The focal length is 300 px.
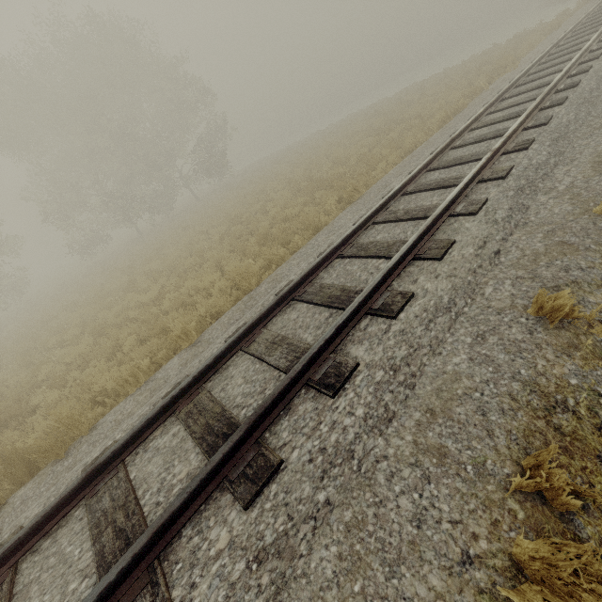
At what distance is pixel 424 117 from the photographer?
14031 millimetres

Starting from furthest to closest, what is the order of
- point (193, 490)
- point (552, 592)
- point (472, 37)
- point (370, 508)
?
1. point (472, 37)
2. point (193, 490)
3. point (370, 508)
4. point (552, 592)

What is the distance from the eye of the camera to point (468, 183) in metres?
5.36

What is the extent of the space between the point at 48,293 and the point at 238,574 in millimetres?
31165

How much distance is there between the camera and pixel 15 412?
23.7ft

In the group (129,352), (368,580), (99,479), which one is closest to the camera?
(368,580)

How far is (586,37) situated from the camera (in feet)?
36.8

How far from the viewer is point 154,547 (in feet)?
8.34

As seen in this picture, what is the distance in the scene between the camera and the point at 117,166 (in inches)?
984

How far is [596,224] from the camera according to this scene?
3.62m

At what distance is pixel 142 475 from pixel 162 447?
331mm

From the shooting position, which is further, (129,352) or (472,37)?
(472,37)

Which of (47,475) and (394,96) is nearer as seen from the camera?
(47,475)

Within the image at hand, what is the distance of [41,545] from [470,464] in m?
4.42

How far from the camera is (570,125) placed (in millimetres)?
5875

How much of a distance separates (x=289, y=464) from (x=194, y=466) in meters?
1.16

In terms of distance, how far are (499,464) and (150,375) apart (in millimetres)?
5590

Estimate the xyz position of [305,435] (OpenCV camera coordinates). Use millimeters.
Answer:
(40, 1280, 2854)

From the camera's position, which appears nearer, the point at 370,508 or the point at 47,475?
the point at 370,508

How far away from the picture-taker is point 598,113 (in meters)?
5.95
